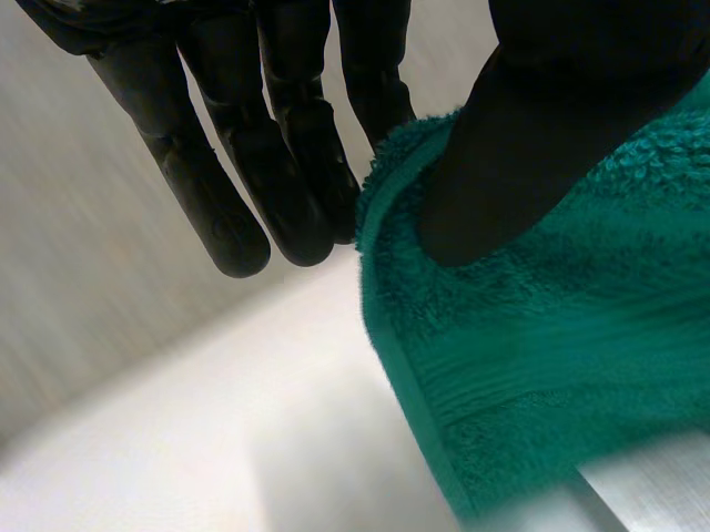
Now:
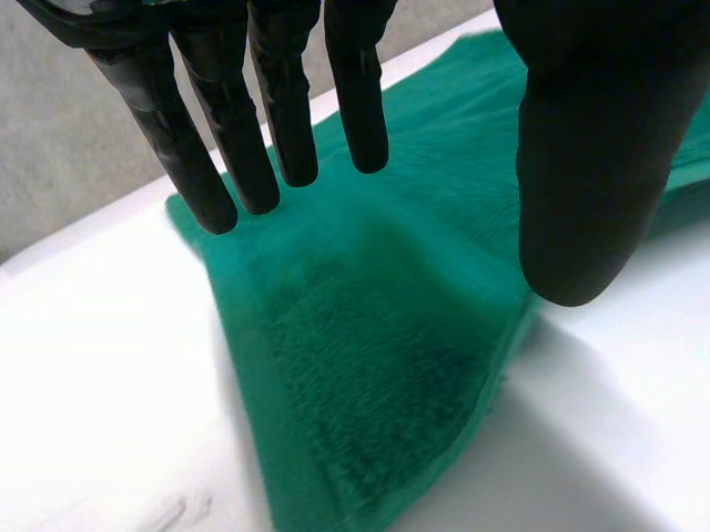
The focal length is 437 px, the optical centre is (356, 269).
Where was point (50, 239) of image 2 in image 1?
[50, 426]
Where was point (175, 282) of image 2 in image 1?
out of view
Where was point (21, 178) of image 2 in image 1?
[26, 361]
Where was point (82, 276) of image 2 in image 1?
[85, 515]
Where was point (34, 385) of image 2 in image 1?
out of view
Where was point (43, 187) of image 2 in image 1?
[48, 367]
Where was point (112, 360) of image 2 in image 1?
out of view
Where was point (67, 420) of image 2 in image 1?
out of view
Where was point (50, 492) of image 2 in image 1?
out of view
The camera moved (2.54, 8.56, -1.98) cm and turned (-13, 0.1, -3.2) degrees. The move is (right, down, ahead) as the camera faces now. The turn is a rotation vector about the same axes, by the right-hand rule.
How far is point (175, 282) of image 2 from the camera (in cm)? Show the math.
In image 1: out of view, so can't triangulate
Depth: about 27.1 cm
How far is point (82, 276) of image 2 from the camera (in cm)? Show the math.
In image 1: (85, 515)
Lens distortion: small
With the camera's turn undone = (85, 515) rotated by (13, -0.1, 3.2) degrees = (98, 384)
Disparity in y = 384 - 276 = 108 px
Pixels from centre = 384 - 269 = 115 px
Depth = (focal length * move down - pixels from centre * move ahead) / disparity = (437 * 8.56 - 115 * (-1.98)) / 108 = (3740.72 - (-227.7)) / 108 = 3968.42 / 108 = 36.7 cm
